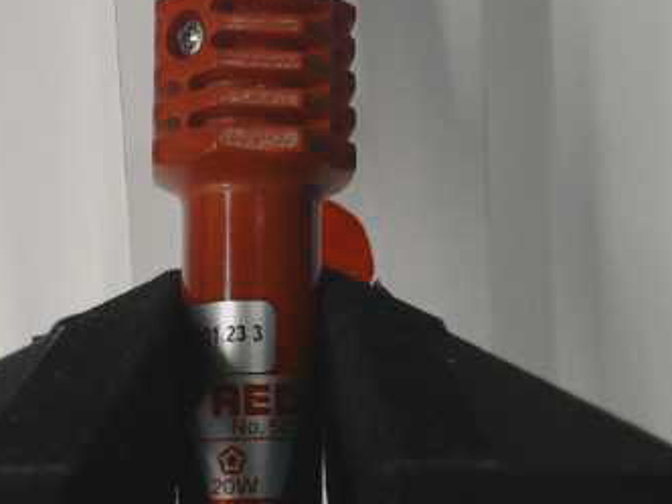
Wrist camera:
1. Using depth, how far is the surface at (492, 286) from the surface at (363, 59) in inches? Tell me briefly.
Just about 1.8 in.
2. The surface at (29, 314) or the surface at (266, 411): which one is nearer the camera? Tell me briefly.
The surface at (266, 411), I think.
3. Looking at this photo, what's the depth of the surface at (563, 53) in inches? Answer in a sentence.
I'd estimate 8.5 in.
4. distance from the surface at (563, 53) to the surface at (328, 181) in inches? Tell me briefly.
roughly 3.0 in
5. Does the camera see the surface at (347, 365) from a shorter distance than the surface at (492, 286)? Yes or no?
yes
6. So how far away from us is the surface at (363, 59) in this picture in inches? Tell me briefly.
Around 7.7 in.
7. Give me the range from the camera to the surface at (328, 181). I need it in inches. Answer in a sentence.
I'd say 6.1 in.
